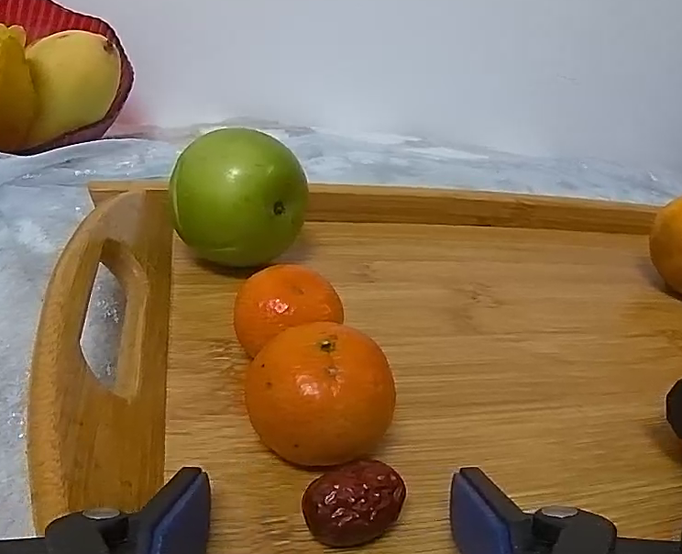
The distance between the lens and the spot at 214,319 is 25.5 cm.
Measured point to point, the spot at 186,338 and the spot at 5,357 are 6.8 cm apart.
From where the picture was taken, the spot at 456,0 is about 64.5 cm away.
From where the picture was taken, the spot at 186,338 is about 24.1 cm away.
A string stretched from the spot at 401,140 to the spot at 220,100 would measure 18.3 cm.
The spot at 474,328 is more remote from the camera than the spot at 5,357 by 4.2 cm.
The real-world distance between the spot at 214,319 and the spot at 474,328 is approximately 10.2 cm.
